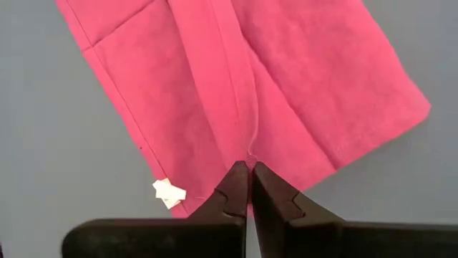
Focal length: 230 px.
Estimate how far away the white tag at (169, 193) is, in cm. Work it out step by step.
Real size ≈ 3.0 cm
Edges: (156, 180), (179, 202)
Apparent size = sqrt((179 - 156)^2 + (202 - 180)^2) = 32 px
Distance from the camera = focal length * real size / apparent size = 230 * 3.0 / 32 = 21.6 cm
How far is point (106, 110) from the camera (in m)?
0.236
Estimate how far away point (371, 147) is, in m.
0.183
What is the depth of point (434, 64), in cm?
19.0
